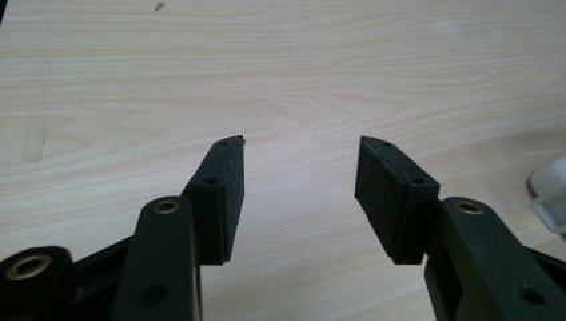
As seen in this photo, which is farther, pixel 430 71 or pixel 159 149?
pixel 430 71

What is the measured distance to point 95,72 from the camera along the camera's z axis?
0.205 m

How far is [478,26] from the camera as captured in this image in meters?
0.356

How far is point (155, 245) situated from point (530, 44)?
1.546 feet

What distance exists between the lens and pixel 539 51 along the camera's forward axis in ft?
1.150

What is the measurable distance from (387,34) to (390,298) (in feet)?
0.857

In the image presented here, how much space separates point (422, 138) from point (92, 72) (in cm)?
25.2

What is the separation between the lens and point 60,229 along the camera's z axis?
0.147m

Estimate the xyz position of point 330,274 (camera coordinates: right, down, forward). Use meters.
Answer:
(0.026, 0.063, 0.160)

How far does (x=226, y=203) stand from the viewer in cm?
8.3

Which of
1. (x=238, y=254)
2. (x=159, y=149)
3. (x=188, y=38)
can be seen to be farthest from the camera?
(x=188, y=38)

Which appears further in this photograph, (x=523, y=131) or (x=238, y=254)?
(x=523, y=131)

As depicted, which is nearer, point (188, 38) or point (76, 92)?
point (76, 92)

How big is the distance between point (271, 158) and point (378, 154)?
10.6cm

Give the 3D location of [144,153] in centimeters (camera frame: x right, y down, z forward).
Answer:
(-8.6, -0.5, 17.9)

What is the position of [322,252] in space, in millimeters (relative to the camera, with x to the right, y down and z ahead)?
(23, 52, 166)

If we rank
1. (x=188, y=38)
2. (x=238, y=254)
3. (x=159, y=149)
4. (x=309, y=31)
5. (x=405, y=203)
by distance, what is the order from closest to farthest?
1. (x=405, y=203)
2. (x=238, y=254)
3. (x=159, y=149)
4. (x=188, y=38)
5. (x=309, y=31)

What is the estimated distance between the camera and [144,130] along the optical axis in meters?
0.188

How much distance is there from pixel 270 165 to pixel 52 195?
12.3 centimetres

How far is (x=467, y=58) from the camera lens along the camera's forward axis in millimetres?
310

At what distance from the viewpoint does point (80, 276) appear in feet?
0.211

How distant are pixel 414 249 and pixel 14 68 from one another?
260mm

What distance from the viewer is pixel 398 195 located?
8.1 centimetres
